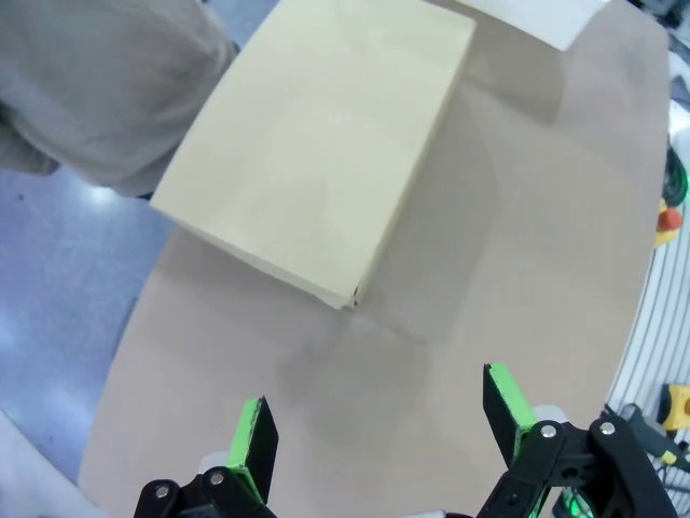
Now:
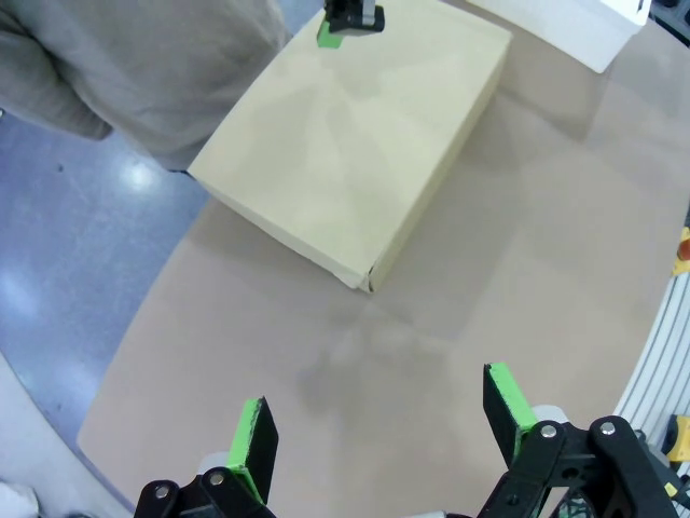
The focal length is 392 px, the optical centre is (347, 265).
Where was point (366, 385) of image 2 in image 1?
[359, 399]
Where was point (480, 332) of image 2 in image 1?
[468, 332]
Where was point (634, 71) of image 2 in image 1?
[598, 47]
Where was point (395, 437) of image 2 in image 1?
[395, 446]
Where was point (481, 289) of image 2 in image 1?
[465, 288]
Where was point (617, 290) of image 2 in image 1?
[600, 273]
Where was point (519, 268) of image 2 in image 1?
[500, 262]
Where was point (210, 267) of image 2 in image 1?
[185, 295]
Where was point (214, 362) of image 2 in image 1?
[202, 392]
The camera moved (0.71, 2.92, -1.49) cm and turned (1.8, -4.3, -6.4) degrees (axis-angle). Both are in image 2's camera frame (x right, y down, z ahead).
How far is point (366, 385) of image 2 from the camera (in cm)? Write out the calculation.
Match in image 1: (359, 399)
Lens distortion: small
With the camera's turn undone = (359, 399) rotated by (-1.8, 4.3, 6.4) degrees = (373, 416)
Parallax in y = 416 - 385 = 31 px
Pixels from centre = 416 - 265 = 151 px
Depth = (focal length * move down - pixels from centre * move ahead) / parallax = (392 * 2.92 - 151 * (-1.49)) / 31 = (1144.64 - (-224.99)) / 31 = 1369.63 / 31 = 44.2 cm
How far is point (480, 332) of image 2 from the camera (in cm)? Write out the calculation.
Match in image 1: (468, 332)
Lens distortion: small
With the camera's turn undone = (468, 332) rotated by (-1.8, 4.3, 6.4) degrees = (493, 362)
Parallax in y = 362 - 332 = 30 px
Pixels from centre = 362 - 265 = 97 px
Depth = (focal length * move down - pixels from centre * move ahead) / parallax = (392 * 2.92 - 97 * (-1.49)) / 30 = (1144.64 - (-144.53)) / 30 = 1289.17 / 30 = 43.0 cm
